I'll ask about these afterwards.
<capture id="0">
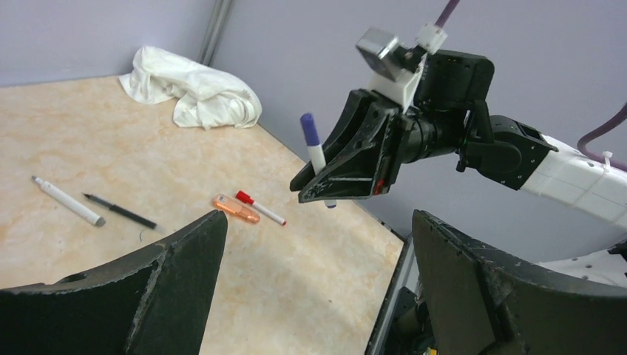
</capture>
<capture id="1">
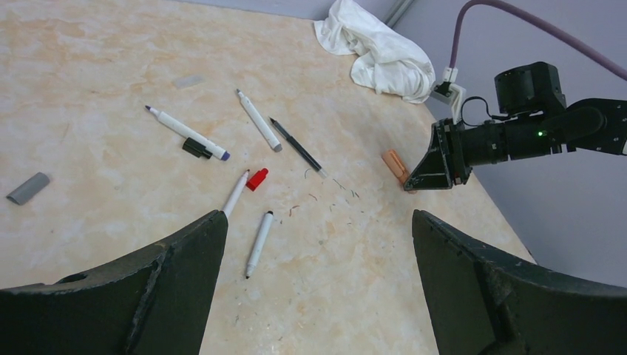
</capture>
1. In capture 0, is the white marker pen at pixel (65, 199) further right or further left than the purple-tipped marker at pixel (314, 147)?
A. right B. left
B
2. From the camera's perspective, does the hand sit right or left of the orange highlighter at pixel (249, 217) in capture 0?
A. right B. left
A
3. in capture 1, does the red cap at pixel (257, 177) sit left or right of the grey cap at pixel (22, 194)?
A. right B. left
A
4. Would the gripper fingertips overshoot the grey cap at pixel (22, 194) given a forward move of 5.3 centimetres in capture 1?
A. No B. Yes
A
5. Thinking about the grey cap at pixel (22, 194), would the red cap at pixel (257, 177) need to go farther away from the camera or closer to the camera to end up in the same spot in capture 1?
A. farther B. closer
B
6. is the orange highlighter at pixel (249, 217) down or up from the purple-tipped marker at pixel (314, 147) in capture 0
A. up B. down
B
